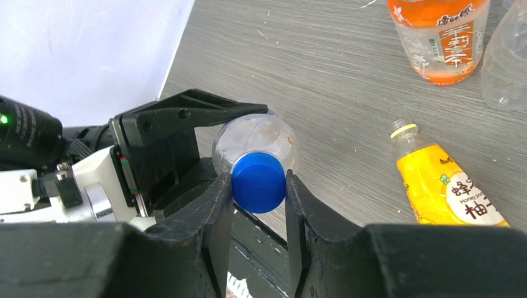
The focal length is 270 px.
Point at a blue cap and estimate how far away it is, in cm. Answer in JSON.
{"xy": [258, 176], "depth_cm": 13.0}
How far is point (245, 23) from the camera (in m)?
0.526
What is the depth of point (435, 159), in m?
0.276
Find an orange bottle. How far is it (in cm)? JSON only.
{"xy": [440, 25], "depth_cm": 19.4}
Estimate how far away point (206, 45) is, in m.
0.589
